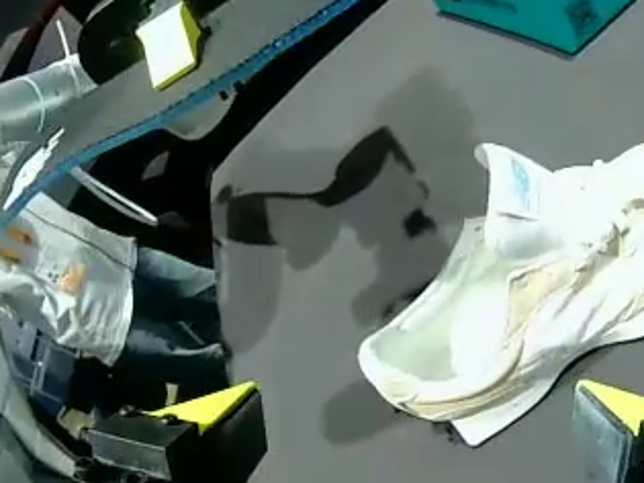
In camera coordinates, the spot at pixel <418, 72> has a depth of 64 cm.
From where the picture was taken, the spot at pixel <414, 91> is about 62 cm away.
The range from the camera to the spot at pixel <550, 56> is 44 cm.
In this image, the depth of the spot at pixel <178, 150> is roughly 269 cm.
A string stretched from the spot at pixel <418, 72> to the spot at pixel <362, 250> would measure 32 cm.
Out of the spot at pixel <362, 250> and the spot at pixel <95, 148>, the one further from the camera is the spot at pixel <362, 250>.
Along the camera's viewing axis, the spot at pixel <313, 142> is 76 cm out.
